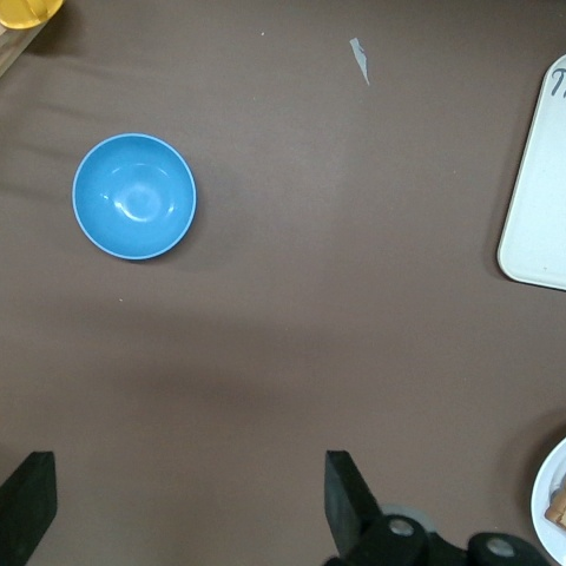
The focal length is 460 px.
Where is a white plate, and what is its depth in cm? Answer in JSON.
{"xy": [548, 235], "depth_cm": 54.2}
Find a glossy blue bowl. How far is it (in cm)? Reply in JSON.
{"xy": [135, 188], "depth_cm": 53.2}
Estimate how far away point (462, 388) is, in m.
0.569
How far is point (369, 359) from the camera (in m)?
0.565
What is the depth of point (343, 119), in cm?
53.0
